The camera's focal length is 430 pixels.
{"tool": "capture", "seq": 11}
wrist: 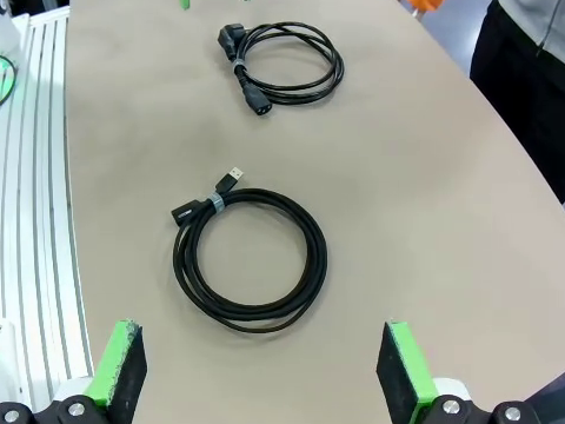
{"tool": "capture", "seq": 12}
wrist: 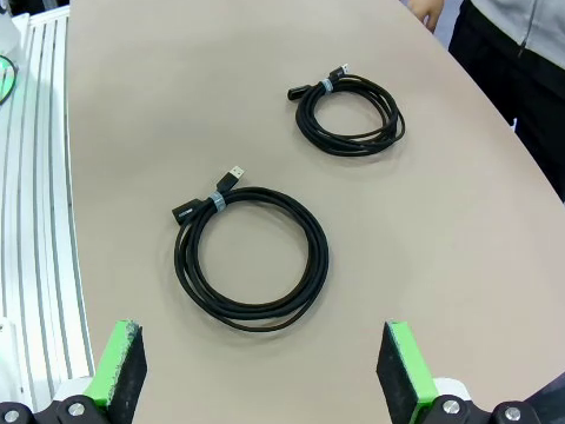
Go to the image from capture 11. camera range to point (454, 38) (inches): 89.8
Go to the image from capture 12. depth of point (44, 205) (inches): 23.7
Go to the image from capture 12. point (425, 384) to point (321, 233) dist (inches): 12.9
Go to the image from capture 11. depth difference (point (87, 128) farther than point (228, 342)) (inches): 4.9
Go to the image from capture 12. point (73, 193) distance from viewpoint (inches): 17.6
